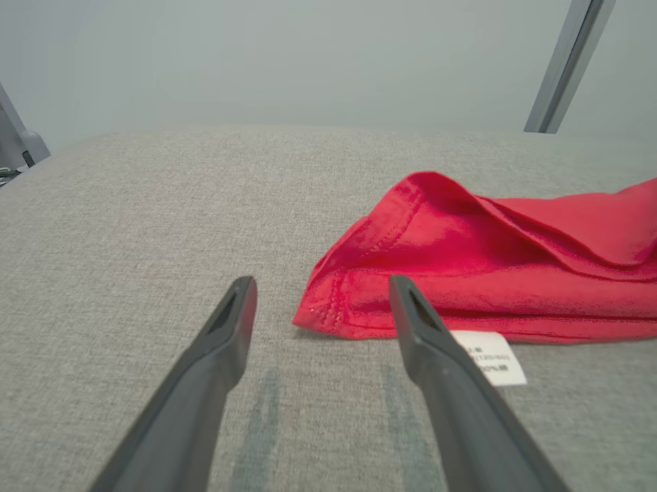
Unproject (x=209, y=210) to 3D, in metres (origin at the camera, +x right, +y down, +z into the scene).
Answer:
(-0.078, -0.023, 0.220)

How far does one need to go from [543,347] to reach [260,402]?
120 mm

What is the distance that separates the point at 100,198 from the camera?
0.24 m

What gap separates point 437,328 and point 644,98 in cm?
75.6

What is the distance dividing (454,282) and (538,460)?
0.329 feet

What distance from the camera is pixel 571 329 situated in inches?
5.38

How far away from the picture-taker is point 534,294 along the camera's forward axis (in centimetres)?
14.0

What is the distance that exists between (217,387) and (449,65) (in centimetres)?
61.9

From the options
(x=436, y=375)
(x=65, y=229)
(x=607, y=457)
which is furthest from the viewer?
(x=65, y=229)

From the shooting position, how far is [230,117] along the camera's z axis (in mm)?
636

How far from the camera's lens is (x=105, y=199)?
0.24 m

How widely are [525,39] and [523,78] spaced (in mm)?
58

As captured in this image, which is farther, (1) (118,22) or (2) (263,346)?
(1) (118,22)

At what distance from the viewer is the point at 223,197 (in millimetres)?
231

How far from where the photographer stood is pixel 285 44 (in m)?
0.55

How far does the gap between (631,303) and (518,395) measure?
0.07 m

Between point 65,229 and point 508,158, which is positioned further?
point 508,158

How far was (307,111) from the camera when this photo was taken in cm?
61.8

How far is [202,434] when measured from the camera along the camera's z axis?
63mm

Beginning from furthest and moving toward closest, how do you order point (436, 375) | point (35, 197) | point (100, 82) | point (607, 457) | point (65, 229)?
point (100, 82)
point (35, 197)
point (65, 229)
point (607, 457)
point (436, 375)

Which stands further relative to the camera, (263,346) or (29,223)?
(29,223)

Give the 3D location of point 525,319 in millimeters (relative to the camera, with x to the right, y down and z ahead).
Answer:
(86, 32, 142)

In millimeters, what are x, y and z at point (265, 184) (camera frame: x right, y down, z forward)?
(-46, -44, 245)
